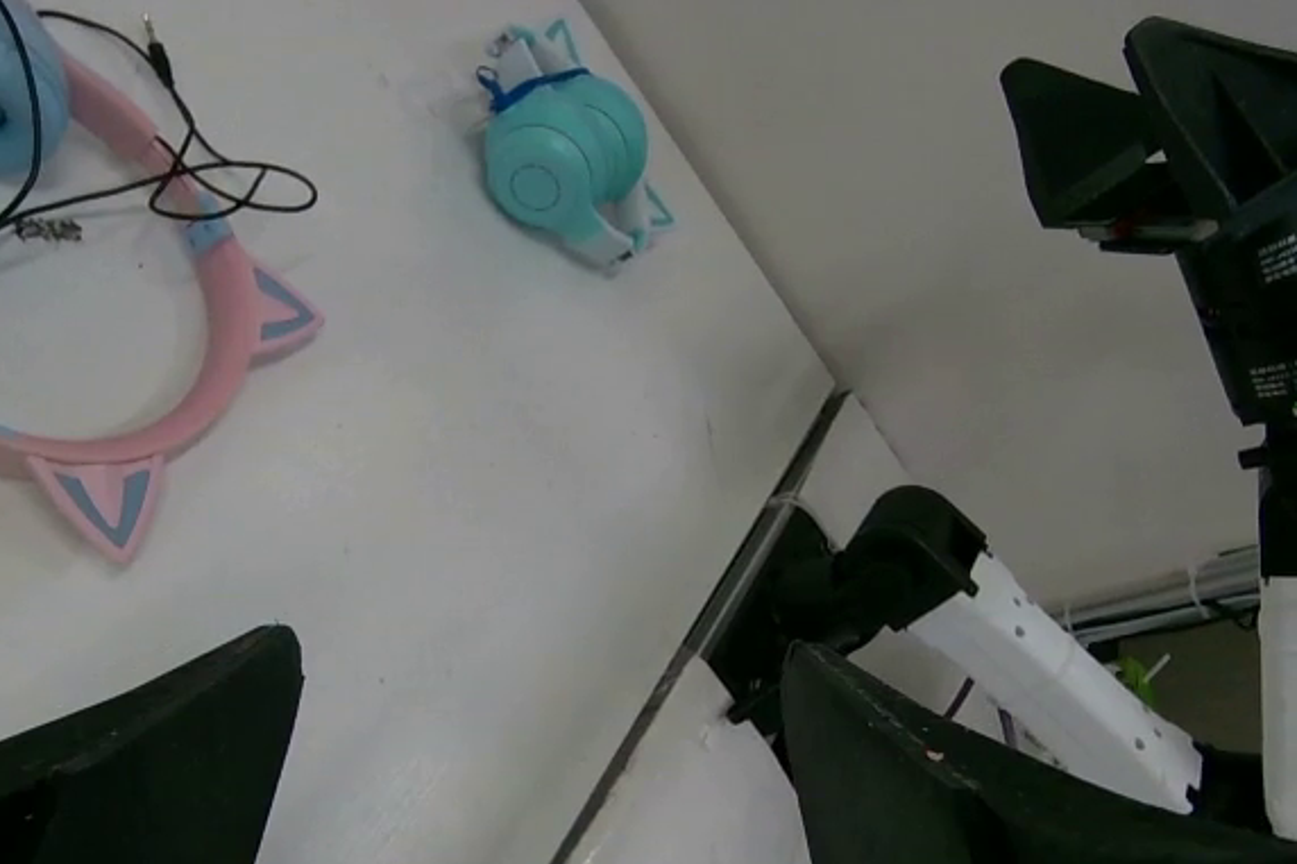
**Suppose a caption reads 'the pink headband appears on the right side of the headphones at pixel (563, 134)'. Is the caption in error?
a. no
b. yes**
b

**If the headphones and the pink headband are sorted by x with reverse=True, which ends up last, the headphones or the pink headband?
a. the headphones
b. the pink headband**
b

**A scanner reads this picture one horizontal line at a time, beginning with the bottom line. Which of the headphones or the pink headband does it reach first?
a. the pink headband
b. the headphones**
a

